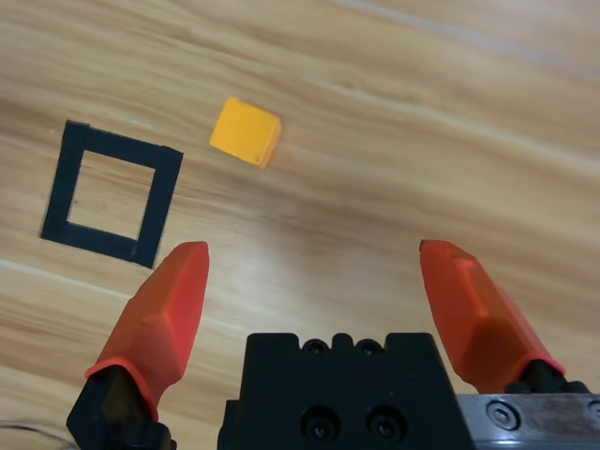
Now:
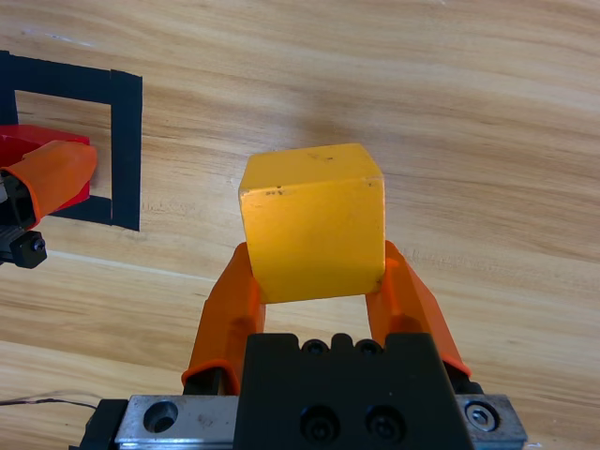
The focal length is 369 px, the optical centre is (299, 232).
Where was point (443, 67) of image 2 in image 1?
[399, 172]
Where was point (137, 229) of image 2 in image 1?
[150, 267]
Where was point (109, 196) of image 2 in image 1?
[135, 238]
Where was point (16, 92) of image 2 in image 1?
[85, 151]
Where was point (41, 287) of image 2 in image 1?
[51, 312]
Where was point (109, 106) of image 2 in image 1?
[154, 170]
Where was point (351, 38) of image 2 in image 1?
[337, 146]
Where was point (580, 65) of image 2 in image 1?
[490, 181]
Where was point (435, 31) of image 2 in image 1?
[394, 148]
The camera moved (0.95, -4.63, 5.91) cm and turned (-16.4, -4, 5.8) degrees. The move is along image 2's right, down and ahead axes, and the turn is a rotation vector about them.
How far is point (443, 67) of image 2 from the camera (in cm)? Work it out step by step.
Same point in image 1: (399, 172)
Lens distortion: small
Corrected for the turn = (399, 172) rotated by (16.4, 4, -5.8) degrees = (426, 39)
Disparity in y = 39 - 67 = -28 px
Pixels from centre = 39 - 232 = -193 px
Depth = (focal length * move down - pixels from centre * move ahead) / disparity = (369 * (-4.63) - (-193) * 5.91) / (-28) = (-1708.47 - (-1140.63)) / (-28) = -567.84 / (-28) = 20.3 cm
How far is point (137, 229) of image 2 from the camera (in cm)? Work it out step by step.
Same point in image 1: (150, 267)
Lens distortion: small
Corrected for the turn = (150, 267) rotated by (16.4, 4, -5.8) degrees = (177, 175)
Disparity in y = 175 - 229 = -54 px
Pixels from centre = 175 - 232 = -57 px
Depth = (focal length * move down - pixels from centre * move ahead) / disparity = (369 * (-4.63) - (-57) * 5.91) / (-54) = (-1708.47 - (-336.87)) / (-54) = -1371.6 / (-54) = 25.4 cm
